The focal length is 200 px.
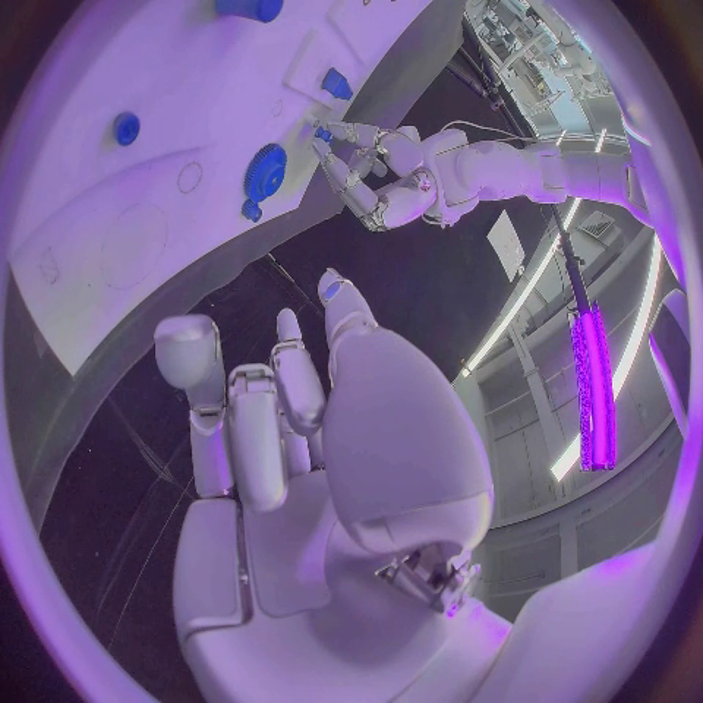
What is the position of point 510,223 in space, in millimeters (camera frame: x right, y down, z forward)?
(910, -561, 766)

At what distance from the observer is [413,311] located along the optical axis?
997mm

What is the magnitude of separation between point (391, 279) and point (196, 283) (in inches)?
35.00

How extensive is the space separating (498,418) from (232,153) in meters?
3.016

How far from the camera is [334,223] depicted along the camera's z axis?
886 millimetres

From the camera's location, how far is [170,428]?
0.475m

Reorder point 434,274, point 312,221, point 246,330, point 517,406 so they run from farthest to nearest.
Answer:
point 517,406 → point 434,274 → point 246,330 → point 312,221

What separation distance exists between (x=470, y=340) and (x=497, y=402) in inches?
73.49

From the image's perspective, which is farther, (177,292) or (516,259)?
(516,259)

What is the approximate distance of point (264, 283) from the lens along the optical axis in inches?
34.69

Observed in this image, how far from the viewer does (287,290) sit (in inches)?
38.79

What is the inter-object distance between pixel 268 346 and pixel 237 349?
13.5 centimetres

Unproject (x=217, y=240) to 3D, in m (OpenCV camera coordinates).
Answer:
(-0.152, -0.106, 0.195)

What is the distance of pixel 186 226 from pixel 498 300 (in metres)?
1.291

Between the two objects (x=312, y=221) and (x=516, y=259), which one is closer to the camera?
(x=312, y=221)

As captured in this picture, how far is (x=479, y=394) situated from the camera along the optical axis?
2425 millimetres

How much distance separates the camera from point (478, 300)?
3.027 feet

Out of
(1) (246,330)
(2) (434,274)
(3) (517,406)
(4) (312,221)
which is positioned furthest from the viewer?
(3) (517,406)

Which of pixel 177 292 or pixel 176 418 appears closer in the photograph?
pixel 177 292

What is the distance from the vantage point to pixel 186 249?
155 mm

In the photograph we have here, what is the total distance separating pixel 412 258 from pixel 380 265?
6.52 inches

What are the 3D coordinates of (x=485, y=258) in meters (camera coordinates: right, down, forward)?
(0.749, -0.394, 0.847)

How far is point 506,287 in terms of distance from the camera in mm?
880
